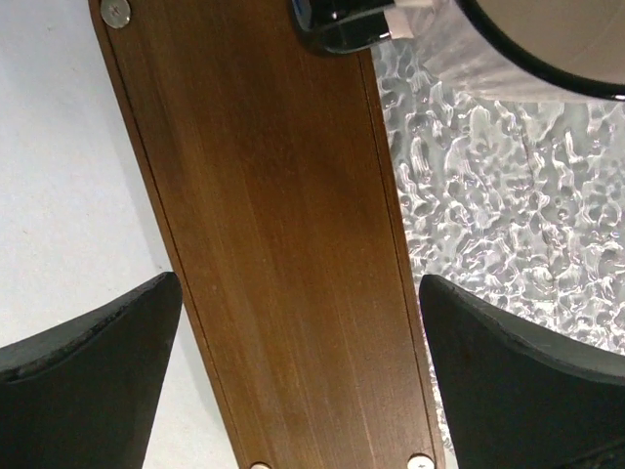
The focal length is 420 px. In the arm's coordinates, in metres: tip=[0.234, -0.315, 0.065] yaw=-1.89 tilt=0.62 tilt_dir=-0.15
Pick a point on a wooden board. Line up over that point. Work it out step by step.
Wooden board: at (276, 243)
Going straight down, the gripper lands at: (307, 263)
Offset right in the image ≈ -0.013 m
Offset up in the image ≈ 0.008 m
Image right, in the arm's axes = (cos(yaw), sin(yaw)) = (cos(-1.89), sin(-1.89)) = (-0.314, -0.949)
Image up, in the arm's axes = (-sin(yaw), cos(yaw)) = (0.949, -0.314)
Move = offset right · image right + offset up · image up = -0.013 · (-0.314, -0.949) + 0.008 · (0.949, -0.314) = (0.012, 0.010) m
New position = tip + move = (0.234, -0.315) + (0.012, 0.010) = (0.246, -0.305) m
Length of the move = √(0.012² + 0.010²) = 0.016 m
Lined up already (within 0.02 m)? 0.016 < 0.02, so yes
